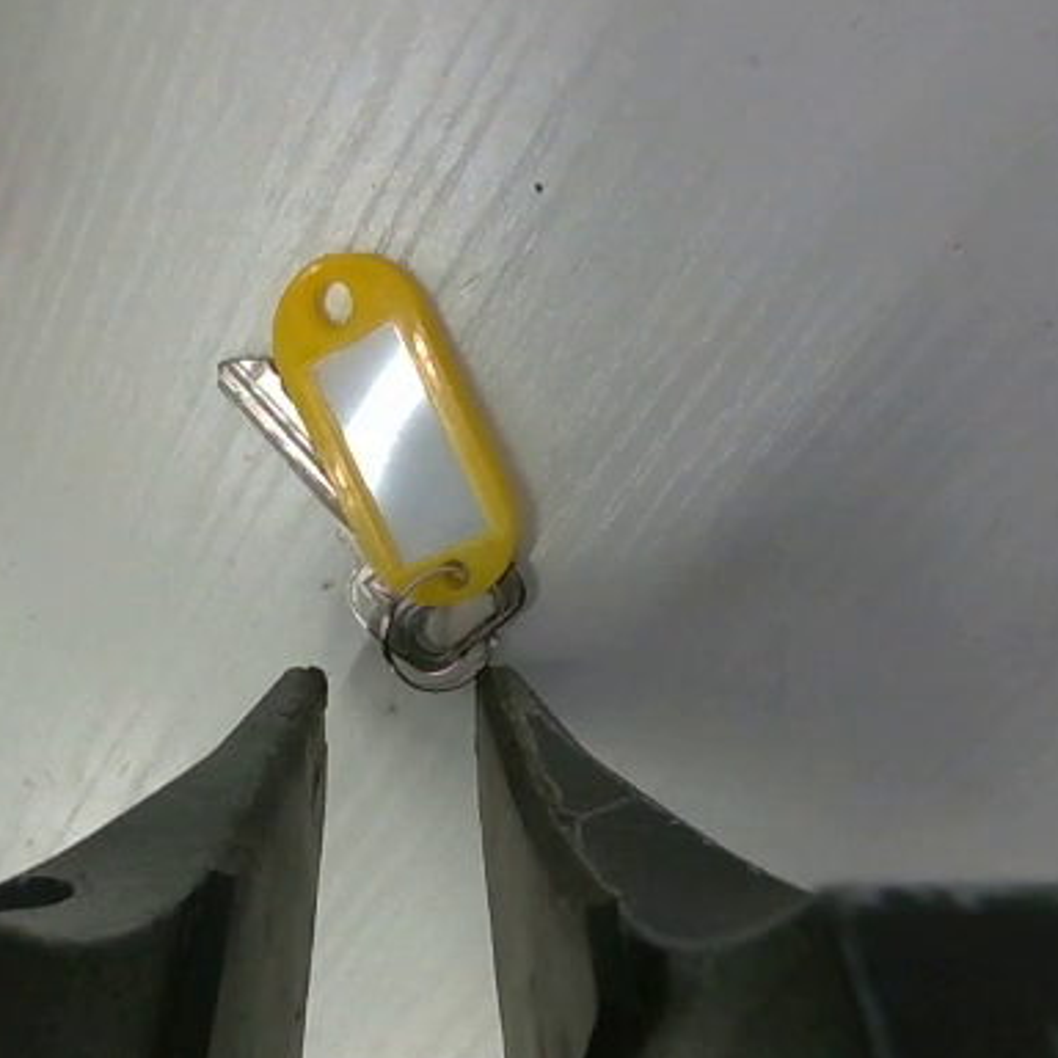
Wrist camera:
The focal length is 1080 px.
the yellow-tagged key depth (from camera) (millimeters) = 142
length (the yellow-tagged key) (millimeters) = 49
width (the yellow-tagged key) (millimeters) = 23
